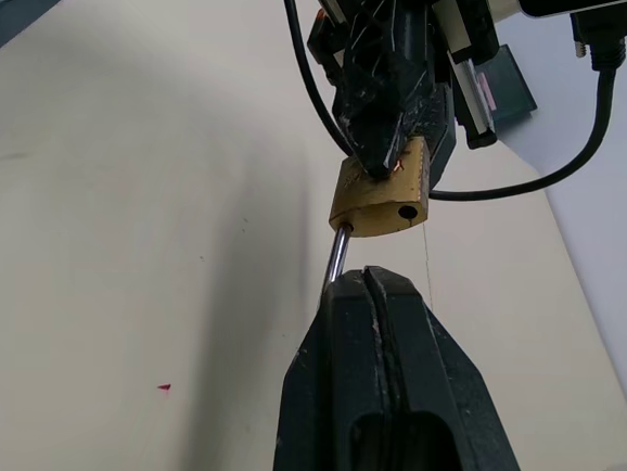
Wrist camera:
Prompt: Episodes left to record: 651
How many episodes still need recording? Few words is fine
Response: 651 episodes left

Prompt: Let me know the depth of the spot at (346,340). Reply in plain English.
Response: Approximately 6.6 cm.

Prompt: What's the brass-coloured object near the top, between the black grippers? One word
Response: Padlock

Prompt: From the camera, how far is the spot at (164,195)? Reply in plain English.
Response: About 25.5 cm.

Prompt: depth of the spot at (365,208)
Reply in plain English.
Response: Estimated at 11.1 cm.

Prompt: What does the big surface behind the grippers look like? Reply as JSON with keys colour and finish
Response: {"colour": "off-white", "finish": "plain with a few marks"}

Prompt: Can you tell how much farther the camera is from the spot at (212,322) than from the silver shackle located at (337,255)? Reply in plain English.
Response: 11.3 cm more distance.

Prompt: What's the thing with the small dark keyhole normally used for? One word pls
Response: Locking

